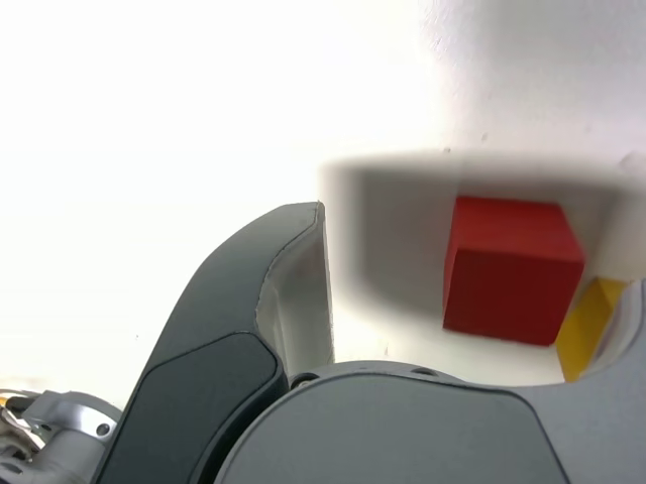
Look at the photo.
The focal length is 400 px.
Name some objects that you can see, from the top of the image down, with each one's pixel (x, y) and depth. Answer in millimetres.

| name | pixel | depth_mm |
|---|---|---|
| red cube | [514, 269] | 128 |
| yellow block | [580, 333] | 169 |

